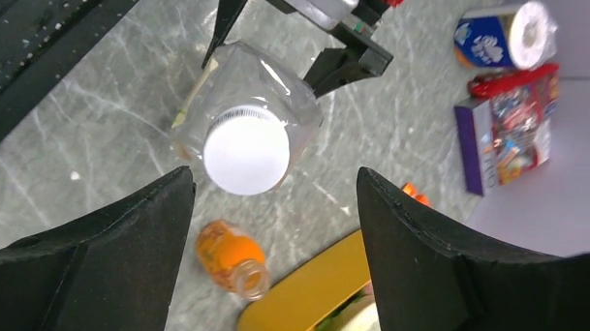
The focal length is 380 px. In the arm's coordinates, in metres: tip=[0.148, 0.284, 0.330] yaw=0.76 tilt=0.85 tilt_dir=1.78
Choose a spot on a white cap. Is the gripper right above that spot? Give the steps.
White cap: at (246, 151)
Going straight down, the gripper lands at: (246, 162)
Offset right in the image ≈ 0.000 m
Offset up in the image ≈ 0.006 m
Image right, in the arm's axes = (cos(yaw), sin(yaw)) = (cos(0.76), sin(0.76)) = (0.725, 0.689)
Image up, in the arm's axes = (-sin(yaw), cos(yaw)) = (-0.689, 0.725)
Move = offset right × image right + offset up × image up = 0.000 × (0.725, 0.689) + 0.006 × (-0.689, 0.725) = (-0.004, 0.004) m
Target = tip + move = (0.148, 0.284) + (-0.004, 0.004) = (0.144, 0.288) m
Distance to move = √((-0.004)² + 0.004²) = 0.006 m
Lined up (within 0.02 m)? 0.006 < 0.02, so yes
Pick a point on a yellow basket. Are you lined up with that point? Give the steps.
Yellow basket: at (274, 322)
Going straight down, the gripper lands at: (246, 162)
Offset right in the image ≈ 0.132 m
Offset up in the image ≈ -0.280 m
Image right, in the arm's axes = (cos(yaw), sin(yaw)) = (cos(0.76), sin(0.76)) = (0.725, 0.689)
Image up, in the arm's axes = (-sin(yaw), cos(yaw)) = (-0.689, 0.725)
Move = offset right × image right + offset up × image up = 0.132 × (0.725, 0.689) + (-0.280) × (-0.689, 0.725) = (0.289, -0.112) m
Target = tip + move = (0.148, 0.284) + (0.289, -0.112) = (0.437, 0.172) m
Distance to move = √(0.289² + (-0.112)²) = 0.310 m
Lined up (within 0.02 m)? 0.310 ≥ 0.02, so no
